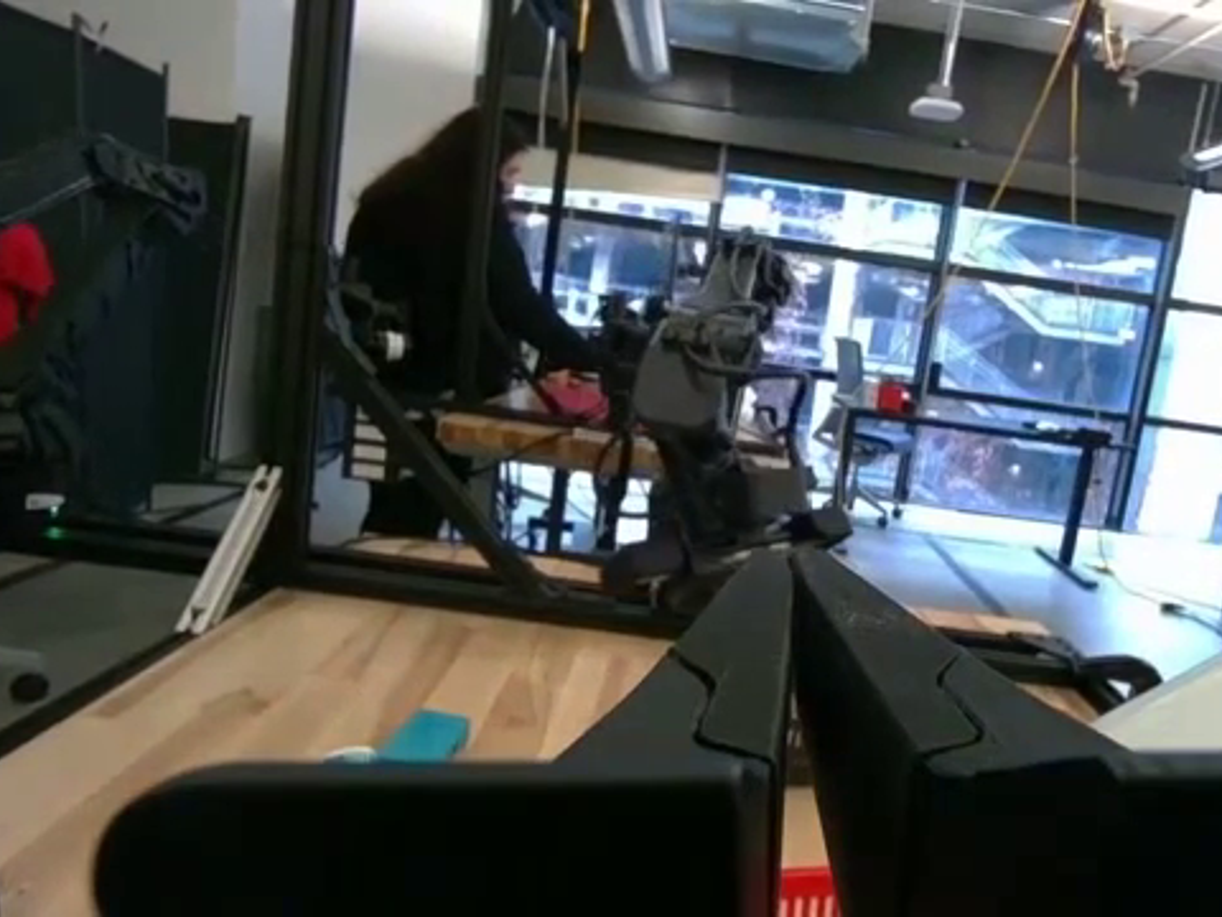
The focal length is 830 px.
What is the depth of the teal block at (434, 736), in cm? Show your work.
Real size ≈ 4.3 cm
Edges: (393, 736), (467, 736)
Apparent size = 467 - 393 = 74 px
Depth = focal length × real size / apparent size = 830 × 4.3 / 74 = 48.2 cm
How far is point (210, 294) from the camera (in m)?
3.405
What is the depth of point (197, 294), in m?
3.356
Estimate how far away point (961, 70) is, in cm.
427.2
